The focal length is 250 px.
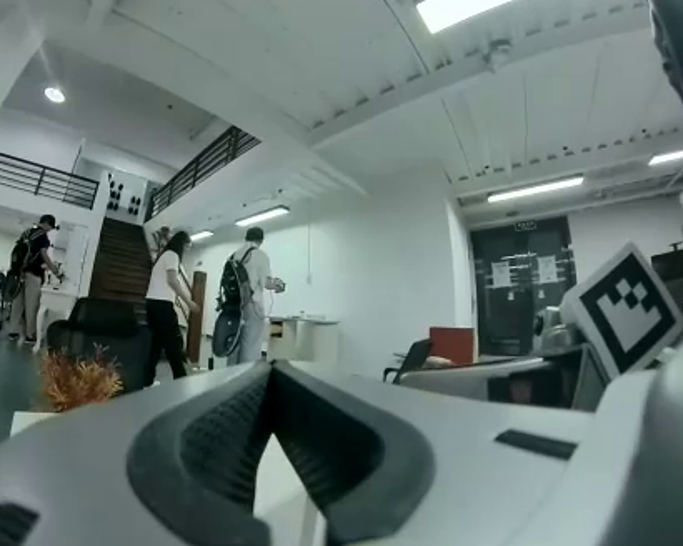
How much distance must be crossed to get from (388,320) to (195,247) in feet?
16.370

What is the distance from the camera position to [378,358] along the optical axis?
2935 mm

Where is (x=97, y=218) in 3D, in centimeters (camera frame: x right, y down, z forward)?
(-299.2, -62.0, 212.3)

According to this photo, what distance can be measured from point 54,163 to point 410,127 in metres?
7.251

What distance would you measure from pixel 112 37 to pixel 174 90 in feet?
1.787

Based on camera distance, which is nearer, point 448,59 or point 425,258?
point 448,59

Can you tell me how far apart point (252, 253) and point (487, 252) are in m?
4.566

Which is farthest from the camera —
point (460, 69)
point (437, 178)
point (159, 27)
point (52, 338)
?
point (437, 178)

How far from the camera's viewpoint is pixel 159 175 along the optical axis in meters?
5.711

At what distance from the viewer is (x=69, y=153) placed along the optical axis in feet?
10.683

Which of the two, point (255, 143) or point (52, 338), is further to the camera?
point (255, 143)

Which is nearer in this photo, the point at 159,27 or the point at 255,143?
the point at 159,27

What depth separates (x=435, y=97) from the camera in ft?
5.268

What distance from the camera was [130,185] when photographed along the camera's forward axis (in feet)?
16.772

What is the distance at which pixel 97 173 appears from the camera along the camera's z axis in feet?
14.285

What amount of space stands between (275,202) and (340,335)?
2287mm

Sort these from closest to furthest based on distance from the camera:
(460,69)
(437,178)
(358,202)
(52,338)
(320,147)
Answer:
(52,338)
(460,69)
(320,147)
(437,178)
(358,202)

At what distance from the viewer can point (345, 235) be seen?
11.097 ft

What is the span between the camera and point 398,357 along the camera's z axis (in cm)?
280.1

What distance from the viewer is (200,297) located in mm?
3017

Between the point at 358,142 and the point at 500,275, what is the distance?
12.782ft

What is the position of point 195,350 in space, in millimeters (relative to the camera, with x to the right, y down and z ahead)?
(-1838, 1077, 2873)

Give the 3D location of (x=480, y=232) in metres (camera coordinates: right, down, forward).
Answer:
(2.793, -0.744, 4.947)
